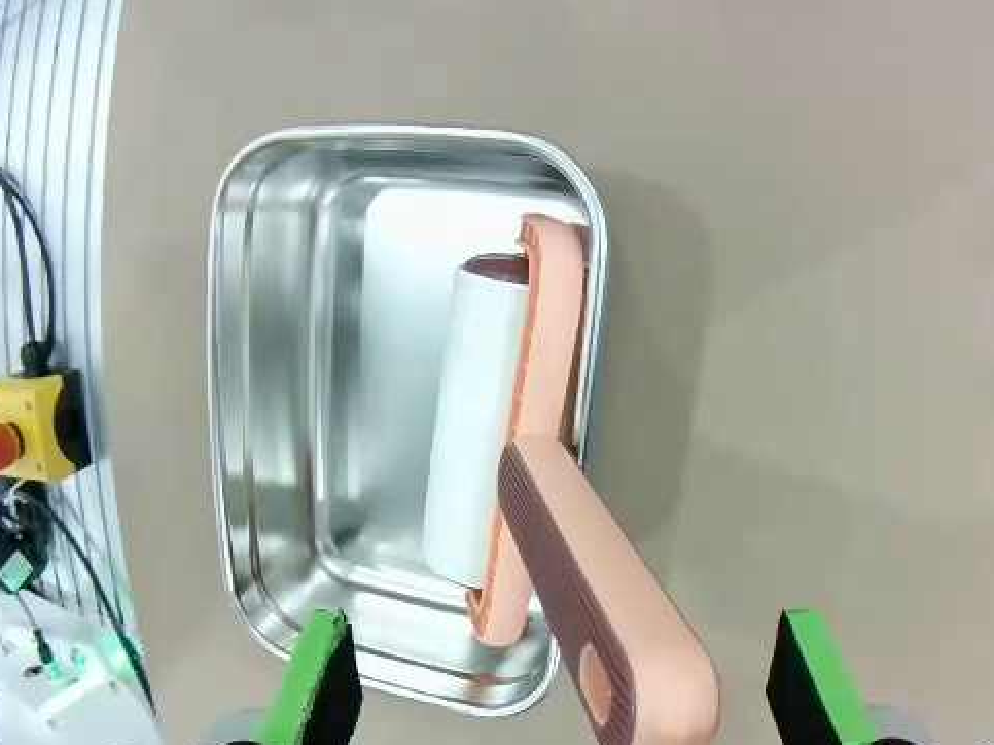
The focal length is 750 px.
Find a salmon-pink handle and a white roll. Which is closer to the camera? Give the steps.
Salmon-pink handle: at (599, 591), depth ≈ 13.3 cm
White roll: at (472, 416), depth ≈ 22.3 cm
Depths: 13.3 < 22.3
Closer to the camera: salmon-pink handle
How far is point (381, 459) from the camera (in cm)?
28.5
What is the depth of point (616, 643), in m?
0.121
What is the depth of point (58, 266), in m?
0.472
